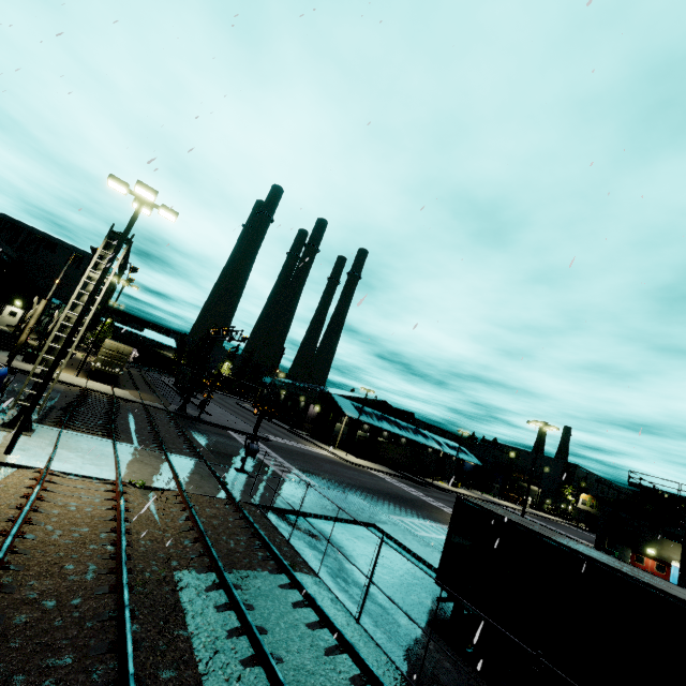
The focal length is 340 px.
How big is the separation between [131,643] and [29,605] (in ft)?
6.45

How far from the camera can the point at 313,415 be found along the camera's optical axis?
6153cm

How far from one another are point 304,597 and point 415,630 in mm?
4019

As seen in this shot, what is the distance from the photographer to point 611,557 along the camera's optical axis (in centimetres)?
980

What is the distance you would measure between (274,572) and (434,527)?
18003 mm

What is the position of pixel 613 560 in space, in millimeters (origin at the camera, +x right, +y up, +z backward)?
(7484, -6002, -9484)

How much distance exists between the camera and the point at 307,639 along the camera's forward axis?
7395 millimetres

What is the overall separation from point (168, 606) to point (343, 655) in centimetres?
379

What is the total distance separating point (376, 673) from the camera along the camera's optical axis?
675 cm

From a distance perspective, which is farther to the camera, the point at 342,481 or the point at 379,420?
the point at 379,420

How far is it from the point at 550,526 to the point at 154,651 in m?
66.8

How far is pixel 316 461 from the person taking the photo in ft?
115

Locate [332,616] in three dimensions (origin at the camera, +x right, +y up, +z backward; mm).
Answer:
(-253, -6793, -8508)

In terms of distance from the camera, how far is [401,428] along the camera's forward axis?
204ft

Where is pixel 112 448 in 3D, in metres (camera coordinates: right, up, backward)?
(-10.29, -4.70, -15.27)

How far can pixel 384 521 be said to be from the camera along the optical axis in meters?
19.7

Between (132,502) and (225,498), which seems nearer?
(132,502)

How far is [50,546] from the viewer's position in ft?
24.3

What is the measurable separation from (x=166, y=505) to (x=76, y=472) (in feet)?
10.5

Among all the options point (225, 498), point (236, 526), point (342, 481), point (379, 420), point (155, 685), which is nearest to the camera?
point (155, 685)

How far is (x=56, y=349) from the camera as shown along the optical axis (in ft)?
45.2

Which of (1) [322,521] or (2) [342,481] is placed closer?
(1) [322,521]

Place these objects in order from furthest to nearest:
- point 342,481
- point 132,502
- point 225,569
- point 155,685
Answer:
point 342,481
point 132,502
point 225,569
point 155,685
